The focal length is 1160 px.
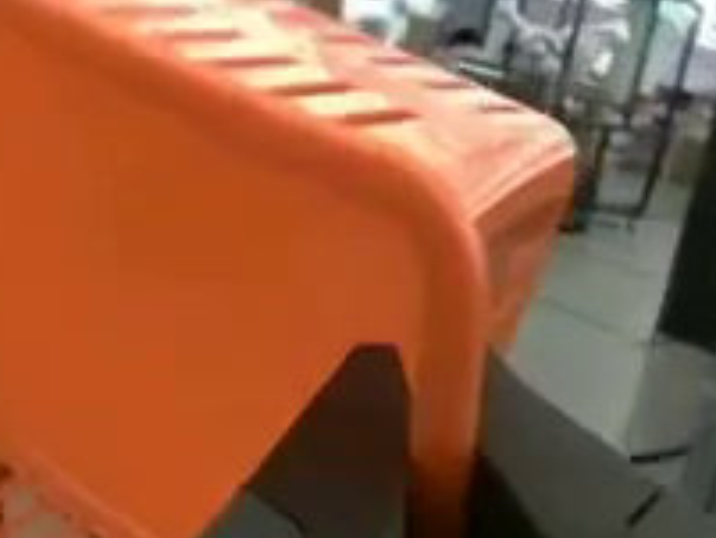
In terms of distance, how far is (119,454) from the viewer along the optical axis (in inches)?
6.96

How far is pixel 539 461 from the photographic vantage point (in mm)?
80

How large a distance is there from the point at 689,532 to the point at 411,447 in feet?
0.08

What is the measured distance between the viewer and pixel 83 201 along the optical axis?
172mm

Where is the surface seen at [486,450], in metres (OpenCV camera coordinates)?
(0.009, 0.013, 0.084)

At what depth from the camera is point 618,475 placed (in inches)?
3.07

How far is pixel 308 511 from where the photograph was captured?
7.2 centimetres

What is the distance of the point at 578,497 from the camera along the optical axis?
7.5cm

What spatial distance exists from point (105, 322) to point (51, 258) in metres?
0.01

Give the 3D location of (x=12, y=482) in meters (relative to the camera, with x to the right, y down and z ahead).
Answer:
(-0.056, 0.034, 0.185)

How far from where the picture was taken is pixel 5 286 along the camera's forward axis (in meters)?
0.18

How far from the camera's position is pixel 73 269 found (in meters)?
0.17

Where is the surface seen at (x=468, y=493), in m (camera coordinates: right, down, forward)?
(0.008, 0.016, 0.085)

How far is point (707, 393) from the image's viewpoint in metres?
2.76
